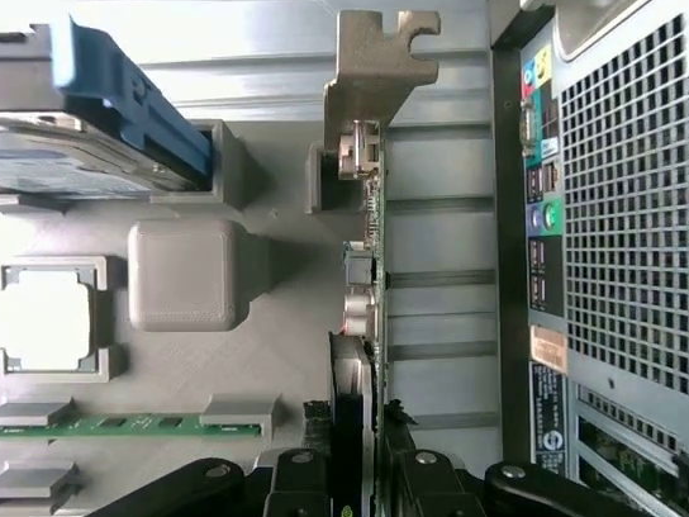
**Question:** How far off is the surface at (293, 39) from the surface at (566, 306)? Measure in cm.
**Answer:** 19.4 centimetres

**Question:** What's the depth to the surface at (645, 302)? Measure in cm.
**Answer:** 16.5 centimetres

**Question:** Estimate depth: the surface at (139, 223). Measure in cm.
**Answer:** 12.6 centimetres

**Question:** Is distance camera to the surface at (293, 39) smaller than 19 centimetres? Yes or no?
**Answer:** No

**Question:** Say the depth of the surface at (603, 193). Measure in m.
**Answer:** 0.192 metres

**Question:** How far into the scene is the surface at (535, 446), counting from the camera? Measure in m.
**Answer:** 0.261 metres

